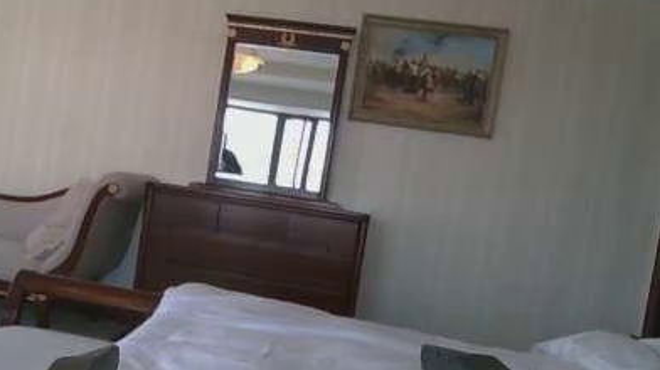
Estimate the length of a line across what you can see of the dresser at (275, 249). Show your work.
True size ≈ 113.8 cm
Edges: (141, 232), (361, 261)
Apparent size = sqrt((361 - 141)^2 + (261 - 232)^2) = 222 px
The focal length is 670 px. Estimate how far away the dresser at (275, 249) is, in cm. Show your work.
Distance = focal length * true size / apparent size = 670 * 113.8 / 222 = 343.5 cm
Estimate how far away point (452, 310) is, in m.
3.703
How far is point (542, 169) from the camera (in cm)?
361.9
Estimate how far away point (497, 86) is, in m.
3.639
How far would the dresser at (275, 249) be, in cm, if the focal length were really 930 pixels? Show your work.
Distance = focal length * true size / apparent size = 930 * 113.8 / 222 = 476.7 cm
